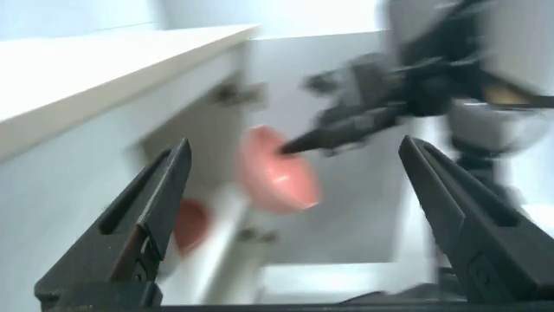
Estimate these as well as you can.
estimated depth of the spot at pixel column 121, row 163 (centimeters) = 20.6
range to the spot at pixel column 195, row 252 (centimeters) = 49.8
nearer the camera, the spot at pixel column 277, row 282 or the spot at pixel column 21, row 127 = spot at pixel column 21, row 127
